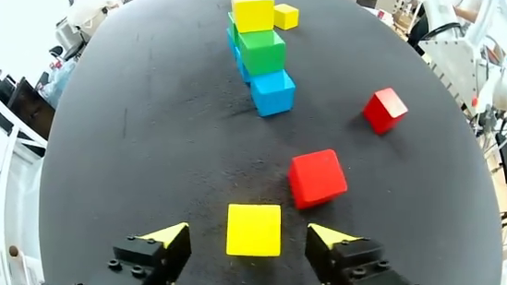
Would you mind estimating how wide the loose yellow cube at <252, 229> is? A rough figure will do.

3 cm

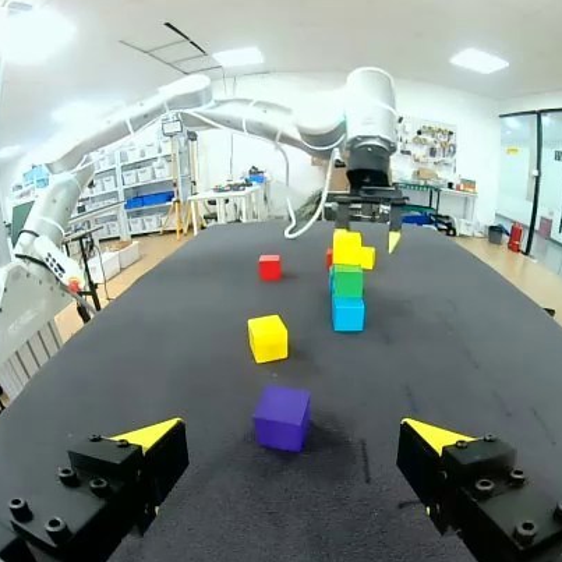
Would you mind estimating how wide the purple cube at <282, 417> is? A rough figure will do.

3 cm

